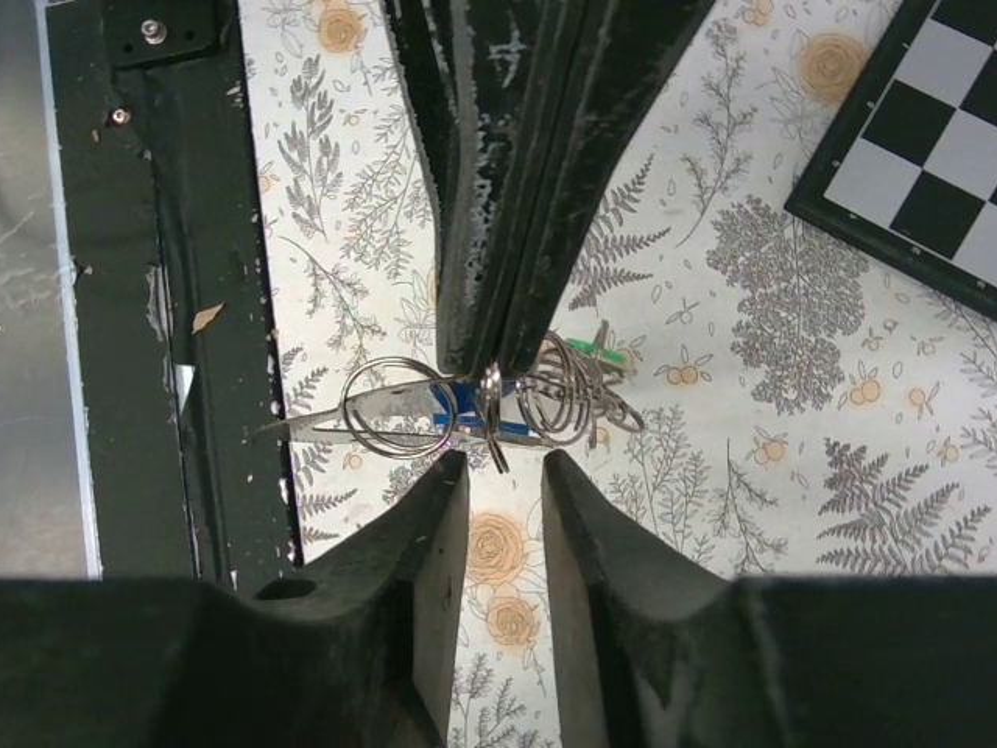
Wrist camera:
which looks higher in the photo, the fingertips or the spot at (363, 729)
In the photo, the fingertips appear higher than the spot at (363, 729).
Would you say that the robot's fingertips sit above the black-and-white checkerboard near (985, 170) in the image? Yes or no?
No.
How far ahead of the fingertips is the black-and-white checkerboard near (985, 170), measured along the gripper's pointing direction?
The approach-axis offset between the TCP and the black-and-white checkerboard near (985, 170) is 218 mm.
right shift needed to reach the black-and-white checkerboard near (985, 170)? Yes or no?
yes
